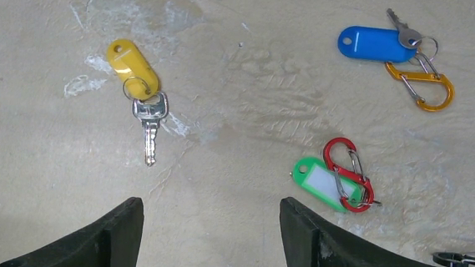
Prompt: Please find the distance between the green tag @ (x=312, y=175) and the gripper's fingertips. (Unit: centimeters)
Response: approximately 9.9 cm

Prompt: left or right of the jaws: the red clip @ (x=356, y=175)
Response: right

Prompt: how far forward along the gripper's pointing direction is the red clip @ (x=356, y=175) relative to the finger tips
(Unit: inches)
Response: approximately 1.9 in

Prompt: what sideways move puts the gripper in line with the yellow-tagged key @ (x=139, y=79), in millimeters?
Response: 50 mm left

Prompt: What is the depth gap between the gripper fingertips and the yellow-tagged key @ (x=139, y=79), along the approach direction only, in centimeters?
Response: approximately 11.1 cm

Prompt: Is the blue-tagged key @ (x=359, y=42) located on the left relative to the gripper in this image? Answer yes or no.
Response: no

